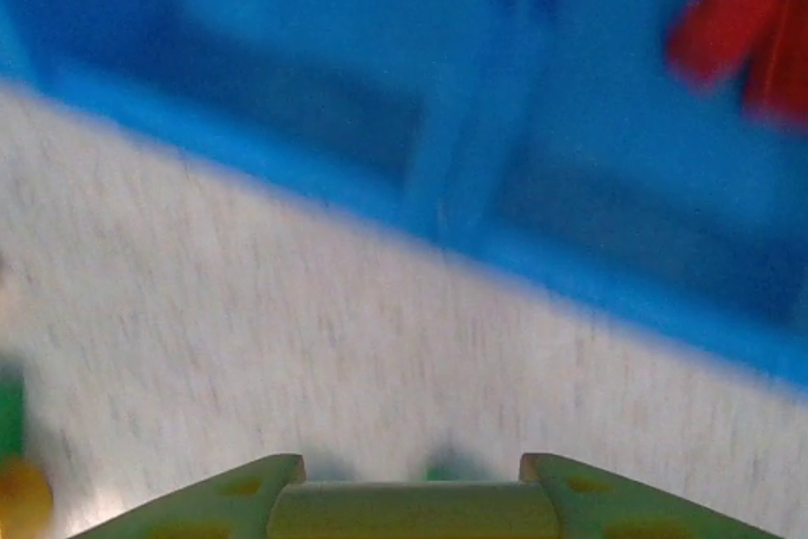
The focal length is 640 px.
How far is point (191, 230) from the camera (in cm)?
26.6
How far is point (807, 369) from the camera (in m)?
0.193
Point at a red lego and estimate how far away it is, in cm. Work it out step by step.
Location: (724, 21)
Opposite edges: (694, 0), (755, 43)
Size in pixels = √((755 - 694)² + (43 - 0)²) = 75 px
True size ≈ 2.8 cm
Depth = focal length × true size / size in pixels = 640 × 2.8 / 75 = 23.9 cm
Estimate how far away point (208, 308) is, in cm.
26.4
